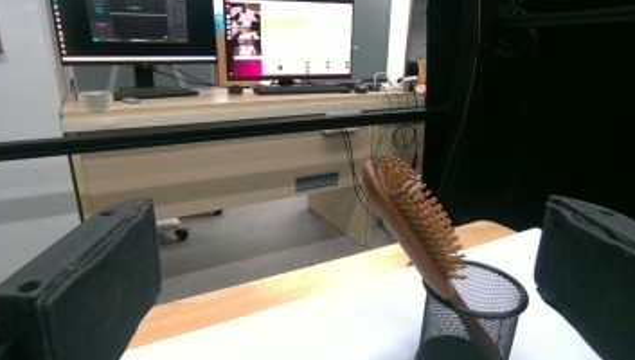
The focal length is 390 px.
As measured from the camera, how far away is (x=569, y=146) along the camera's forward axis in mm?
1377

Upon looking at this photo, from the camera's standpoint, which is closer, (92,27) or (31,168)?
(31,168)

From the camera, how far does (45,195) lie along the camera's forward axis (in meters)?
1.20

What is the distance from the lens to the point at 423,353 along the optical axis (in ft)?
1.24

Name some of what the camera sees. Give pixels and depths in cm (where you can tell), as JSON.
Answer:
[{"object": "brush", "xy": [412, 215], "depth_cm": 30.1}, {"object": "mesh cup", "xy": [468, 330]}]

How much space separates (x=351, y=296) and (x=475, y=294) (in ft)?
0.54

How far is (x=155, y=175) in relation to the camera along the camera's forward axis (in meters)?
1.38

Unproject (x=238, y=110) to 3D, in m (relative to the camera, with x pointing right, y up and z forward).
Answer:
(-0.288, 0.250, 1.410)

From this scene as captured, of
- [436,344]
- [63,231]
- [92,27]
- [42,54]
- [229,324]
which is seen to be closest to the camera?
[436,344]

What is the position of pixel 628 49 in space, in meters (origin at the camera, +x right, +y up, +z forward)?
(0.904, 0.379, 1.164)

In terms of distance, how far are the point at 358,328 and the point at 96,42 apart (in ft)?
5.16

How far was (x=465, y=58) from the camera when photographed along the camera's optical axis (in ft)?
4.75

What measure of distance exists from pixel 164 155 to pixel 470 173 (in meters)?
1.17

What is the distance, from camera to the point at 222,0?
1.63m

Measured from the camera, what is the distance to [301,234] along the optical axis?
80.78 inches

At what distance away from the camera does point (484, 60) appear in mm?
1455

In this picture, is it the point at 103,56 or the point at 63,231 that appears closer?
the point at 63,231

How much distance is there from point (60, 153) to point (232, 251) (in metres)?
1.04
